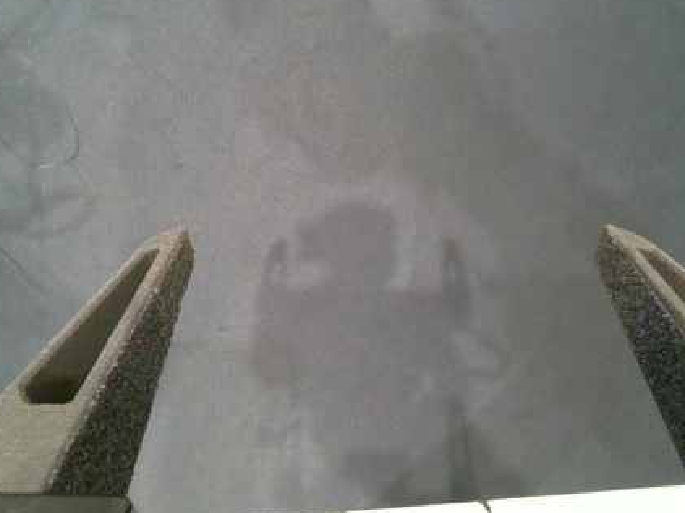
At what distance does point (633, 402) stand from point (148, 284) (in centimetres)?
34.9

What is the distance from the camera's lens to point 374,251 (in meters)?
0.33

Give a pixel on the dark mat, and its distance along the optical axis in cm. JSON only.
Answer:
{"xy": [386, 138], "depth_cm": 32.4}

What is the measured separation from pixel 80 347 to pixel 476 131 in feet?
0.93

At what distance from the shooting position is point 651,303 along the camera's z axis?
101 millimetres

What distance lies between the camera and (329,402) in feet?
1.11

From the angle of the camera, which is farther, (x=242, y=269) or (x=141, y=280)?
(x=242, y=269)

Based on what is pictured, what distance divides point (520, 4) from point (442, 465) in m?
0.30

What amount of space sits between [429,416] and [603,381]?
118 mm

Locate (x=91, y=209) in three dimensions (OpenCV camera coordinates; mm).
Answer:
(-153, -29, 322)

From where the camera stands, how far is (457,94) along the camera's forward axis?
12.72 inches

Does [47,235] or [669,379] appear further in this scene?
[47,235]

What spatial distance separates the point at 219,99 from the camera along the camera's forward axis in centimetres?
31.9

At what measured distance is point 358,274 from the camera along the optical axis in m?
0.33

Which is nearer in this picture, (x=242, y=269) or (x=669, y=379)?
(x=669, y=379)

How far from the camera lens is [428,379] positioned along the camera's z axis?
0.34 m

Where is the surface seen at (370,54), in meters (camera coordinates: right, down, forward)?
(0.017, -0.122, 0.319)

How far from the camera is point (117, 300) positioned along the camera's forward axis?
10.0 centimetres
